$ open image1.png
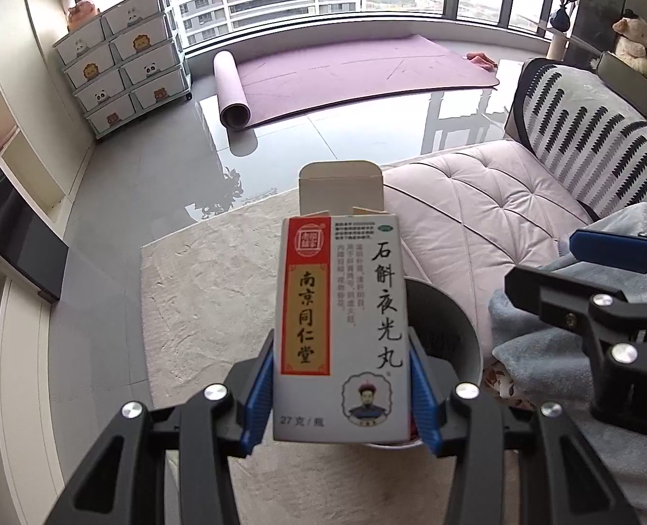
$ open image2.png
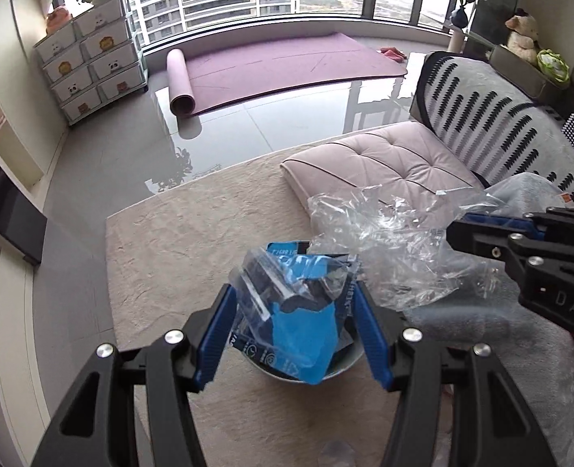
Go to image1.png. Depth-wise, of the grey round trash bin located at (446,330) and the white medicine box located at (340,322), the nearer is the white medicine box.
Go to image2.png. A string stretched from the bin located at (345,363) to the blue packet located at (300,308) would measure 28 cm.
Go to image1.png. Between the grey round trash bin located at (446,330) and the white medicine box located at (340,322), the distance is 33 cm.
